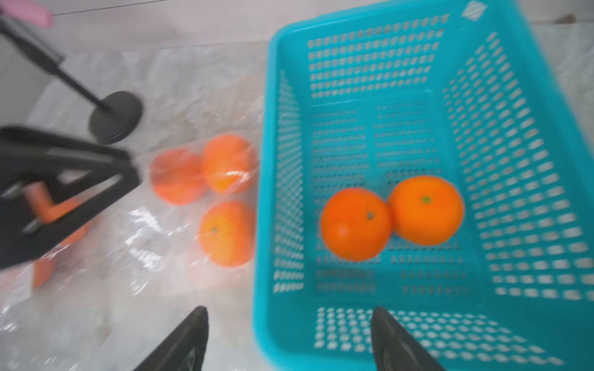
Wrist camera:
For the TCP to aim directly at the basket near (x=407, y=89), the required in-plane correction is 18.1 cm right and 7.7 cm up.
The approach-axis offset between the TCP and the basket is 29.9 cm.
